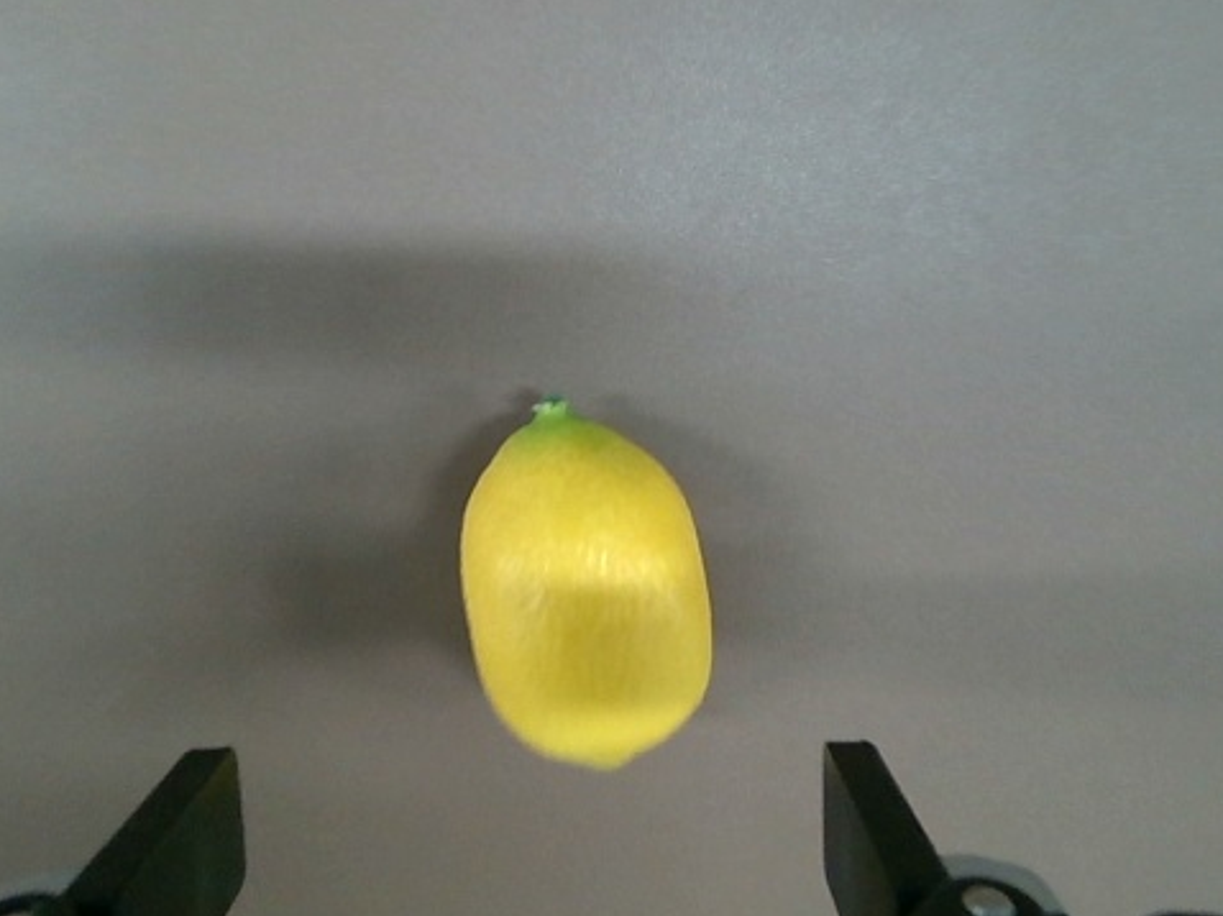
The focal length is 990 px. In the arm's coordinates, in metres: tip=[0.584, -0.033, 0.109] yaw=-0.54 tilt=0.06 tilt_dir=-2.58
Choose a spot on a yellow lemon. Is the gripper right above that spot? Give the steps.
Yellow lemon: at (587, 589)
Where the gripper would land: (556, 616)
Error right in the picture ≈ 0.007 m
Error up in the picture ≈ 0.005 m
Picture right, in the arm's axes = (cos(yaw), sin(yaw)) = (cos(-0.54), sin(-0.54)) = (0.858, -0.514)
Picture up, in the arm's axes = (-sin(yaw), cos(yaw)) = (0.514, 0.858)
Move = error right × picture right + error up × picture up = 0.007 × (0.858, -0.514) + 0.005 × (0.514, 0.858) = (0.009, 0.001) m
Target = tip + move = (0.584, -0.033) + (0.009, 0.001) = (0.593, -0.032) m
Length of the move = √(0.009² + 0.001²) = 0.009 m
Lined up (within 0.02 m)? 0.009 < 0.02, so yes
